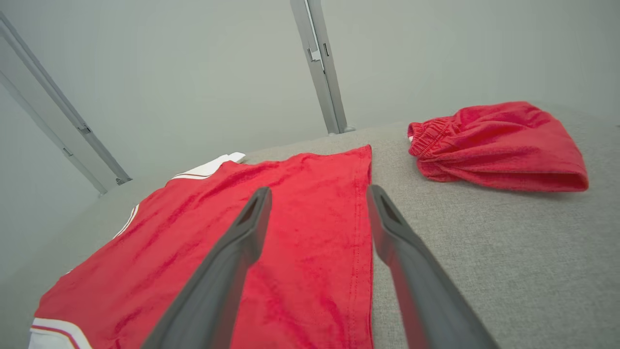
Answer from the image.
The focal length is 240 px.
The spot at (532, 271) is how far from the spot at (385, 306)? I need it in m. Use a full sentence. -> The distance from the spot at (385, 306) to the spot at (532, 271) is 0.112m.
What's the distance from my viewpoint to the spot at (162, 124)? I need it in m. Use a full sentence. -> The estimated depth of the spot at (162, 124) from the camera is 0.867m.
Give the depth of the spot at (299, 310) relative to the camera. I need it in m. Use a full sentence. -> The depth of the spot at (299, 310) is 0.190m.
